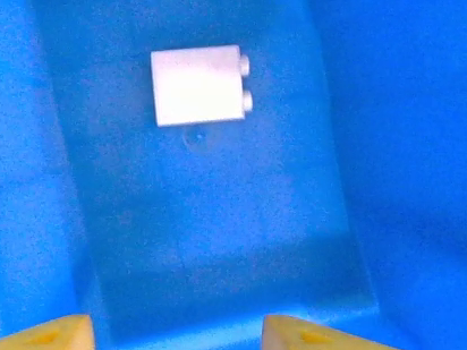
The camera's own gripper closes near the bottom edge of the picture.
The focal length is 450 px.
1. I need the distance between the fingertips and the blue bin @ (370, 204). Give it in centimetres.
Roughly 13.2 centimeters.
